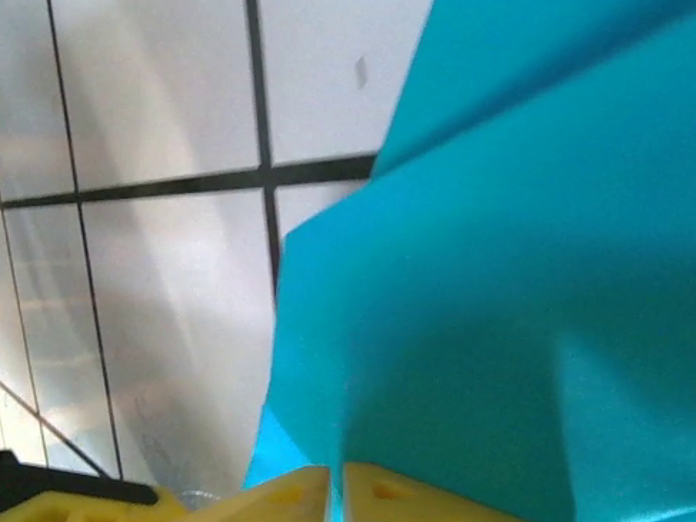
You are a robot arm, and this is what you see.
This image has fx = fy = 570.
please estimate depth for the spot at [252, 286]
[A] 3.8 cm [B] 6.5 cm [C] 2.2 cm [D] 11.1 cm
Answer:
[D]
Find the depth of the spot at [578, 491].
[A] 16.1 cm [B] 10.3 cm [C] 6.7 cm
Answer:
[C]
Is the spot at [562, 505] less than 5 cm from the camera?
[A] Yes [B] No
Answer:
[B]
